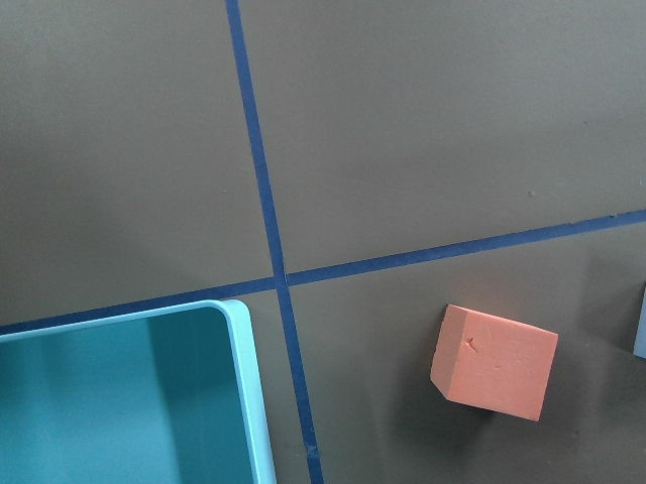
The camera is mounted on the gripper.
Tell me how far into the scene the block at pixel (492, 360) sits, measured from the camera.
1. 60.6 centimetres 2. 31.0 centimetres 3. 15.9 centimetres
2

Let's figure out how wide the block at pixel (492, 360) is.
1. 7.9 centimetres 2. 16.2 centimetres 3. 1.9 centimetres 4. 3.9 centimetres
1

